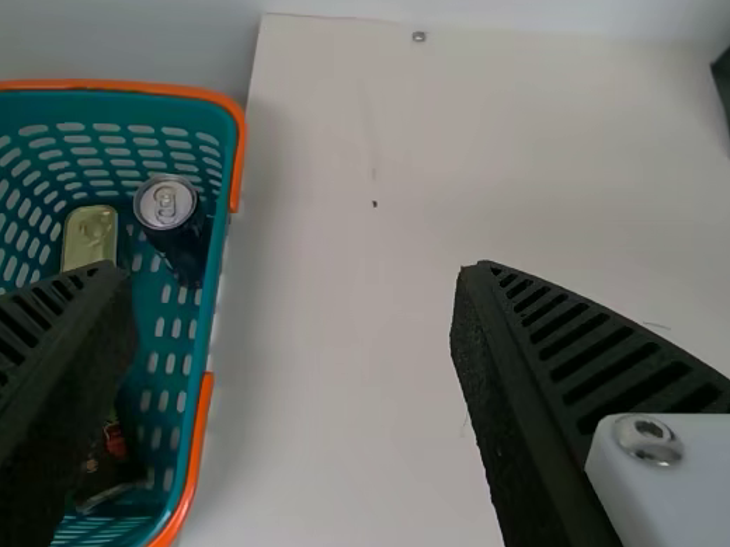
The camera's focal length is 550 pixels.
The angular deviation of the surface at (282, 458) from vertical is 90 deg.
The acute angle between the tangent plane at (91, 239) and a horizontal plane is 1 deg.
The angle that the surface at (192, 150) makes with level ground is 83 deg.
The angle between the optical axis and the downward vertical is 21 deg.
